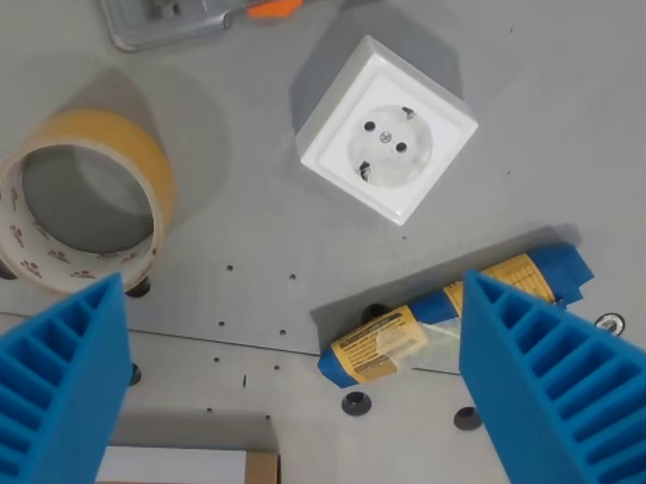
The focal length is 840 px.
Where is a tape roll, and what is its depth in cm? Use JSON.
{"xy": [37, 256], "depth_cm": 43.7}
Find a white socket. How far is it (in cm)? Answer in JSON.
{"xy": [385, 130], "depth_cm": 40.8}
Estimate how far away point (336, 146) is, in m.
0.39
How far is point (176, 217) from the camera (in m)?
0.46
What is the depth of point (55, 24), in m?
0.42
